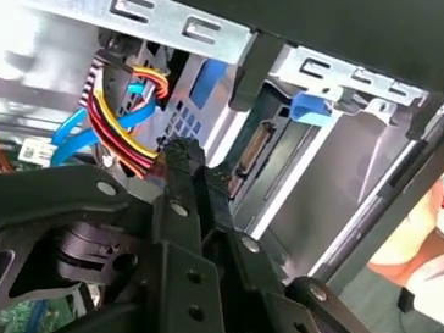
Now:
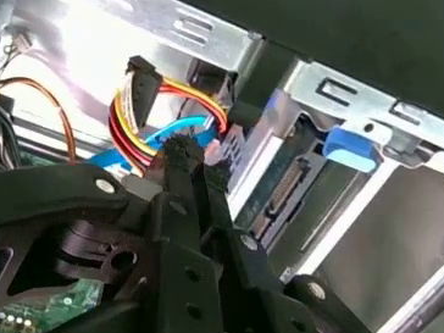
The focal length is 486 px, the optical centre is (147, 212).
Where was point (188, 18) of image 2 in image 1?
[199, 22]
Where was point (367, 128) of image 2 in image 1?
[325, 90]
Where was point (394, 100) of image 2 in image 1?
[356, 68]
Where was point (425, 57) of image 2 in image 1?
[383, 32]
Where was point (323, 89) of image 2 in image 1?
[304, 68]
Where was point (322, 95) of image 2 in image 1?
[303, 73]
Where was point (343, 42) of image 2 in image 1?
[326, 28]
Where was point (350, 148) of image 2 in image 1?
[313, 109]
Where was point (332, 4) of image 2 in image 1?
out of view
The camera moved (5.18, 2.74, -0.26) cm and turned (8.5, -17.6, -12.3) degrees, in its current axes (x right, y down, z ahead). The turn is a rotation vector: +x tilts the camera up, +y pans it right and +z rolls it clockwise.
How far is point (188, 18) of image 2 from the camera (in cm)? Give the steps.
Match in image 1: (199, 22)
Lens distortion: small
Without the rotation = (199, 22) rotated by (-8.5, 17.6, 12.3) degrees = (388, 120)
Disparity in x = 388 − 188 = 200 px
Pixels from centre = 388 − 147 = 241 px
Depth = (focal length × move right − pixels from centre × move ahead) ÷ disparity = (486 × 5.18 − 241 × (-0.26)) ÷ 200 = (2517.48 − (-62.66)) ÷ 200 = 2580.14 ÷ 200 = 12.9 cm
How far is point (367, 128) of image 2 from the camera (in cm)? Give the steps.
Match in image 1: (325, 90)
Lens distortion: small
Without the rotation = (325, 90) rotated by (-8.5, 17.6, 12.3) degrees = (535, 213)
Disparity in x = 535 − 367 = 168 px
Pixels from centre = 535 − 147 = 388 px
Depth = (focal length × move right − pixels from centre × move ahead) ÷ disparity = (486 × 5.18 − 388 × (-0.26)) ÷ 168 = (2517.48 − (-100.88)) ÷ 168 = 2618.36 ÷ 168 = 15.6 cm
